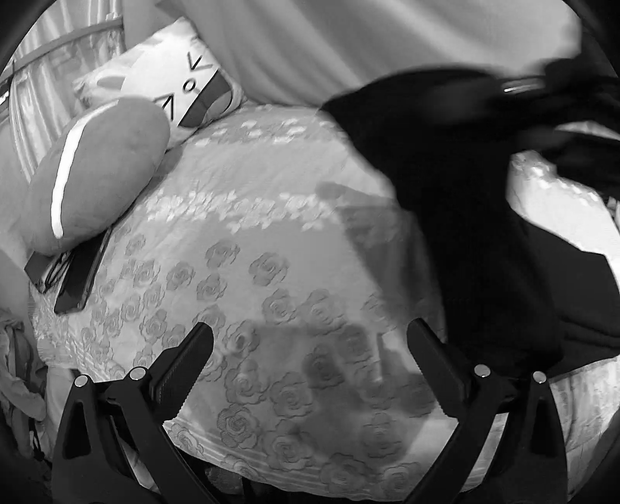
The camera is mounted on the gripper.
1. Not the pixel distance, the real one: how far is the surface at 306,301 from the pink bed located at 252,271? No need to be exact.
6 centimeters
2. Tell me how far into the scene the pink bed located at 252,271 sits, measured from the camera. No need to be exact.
22 centimeters
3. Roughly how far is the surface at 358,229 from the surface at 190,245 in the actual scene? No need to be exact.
19 centimeters
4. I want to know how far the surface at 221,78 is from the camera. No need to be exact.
48 centimeters
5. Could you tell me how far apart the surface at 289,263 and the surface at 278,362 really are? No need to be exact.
10 centimeters
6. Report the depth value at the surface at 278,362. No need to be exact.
16 centimeters
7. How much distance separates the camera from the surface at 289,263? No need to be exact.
23 centimeters
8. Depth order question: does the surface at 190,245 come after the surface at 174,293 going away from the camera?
Yep
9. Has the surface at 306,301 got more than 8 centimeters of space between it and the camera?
Yep
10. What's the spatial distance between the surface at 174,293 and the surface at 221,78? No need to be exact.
58 centimeters
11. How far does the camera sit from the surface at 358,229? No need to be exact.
25 centimeters
